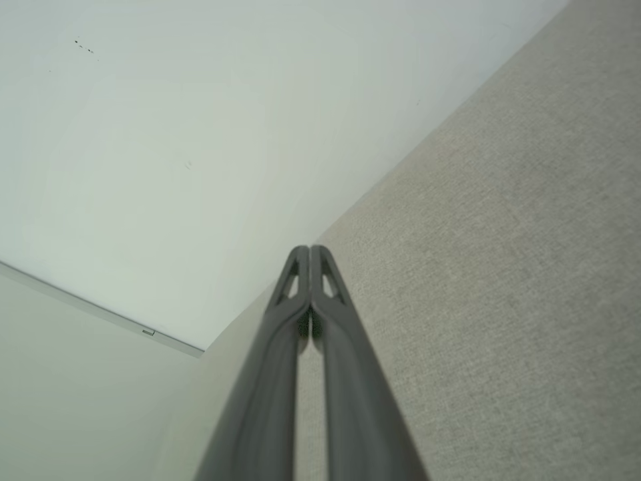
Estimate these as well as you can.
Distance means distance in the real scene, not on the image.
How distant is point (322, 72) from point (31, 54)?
Close to 52.6cm.
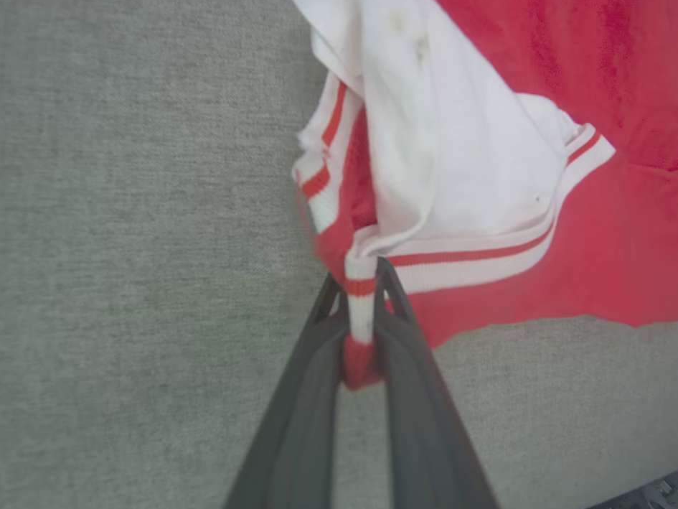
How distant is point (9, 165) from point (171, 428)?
Close to 10.2cm.
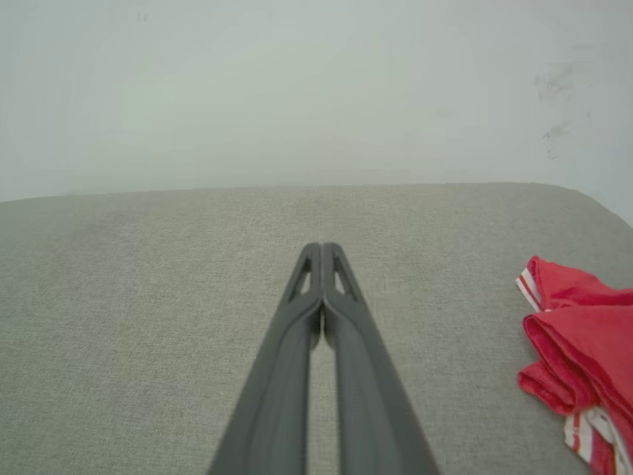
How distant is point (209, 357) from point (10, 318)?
Close to 22.4cm.
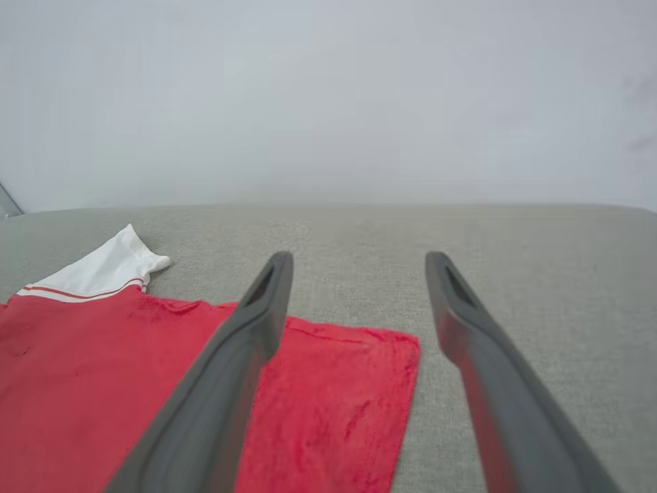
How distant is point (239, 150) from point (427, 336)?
Close to 54.0cm.
